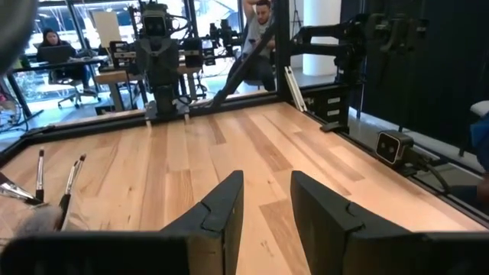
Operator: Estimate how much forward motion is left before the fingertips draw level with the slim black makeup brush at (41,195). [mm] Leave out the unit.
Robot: 168
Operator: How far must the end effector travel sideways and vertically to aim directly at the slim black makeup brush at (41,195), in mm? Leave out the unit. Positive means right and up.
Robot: (-268, -116)
